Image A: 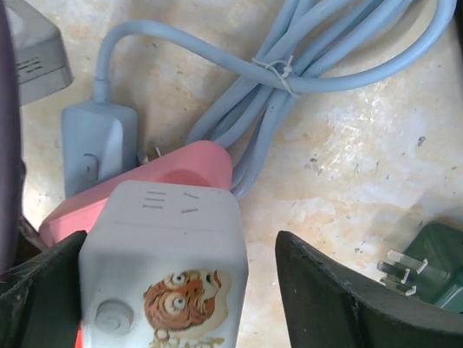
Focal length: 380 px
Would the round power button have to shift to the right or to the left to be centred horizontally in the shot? Right
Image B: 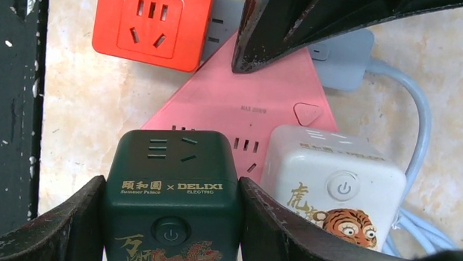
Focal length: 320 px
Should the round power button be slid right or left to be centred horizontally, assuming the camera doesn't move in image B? Left
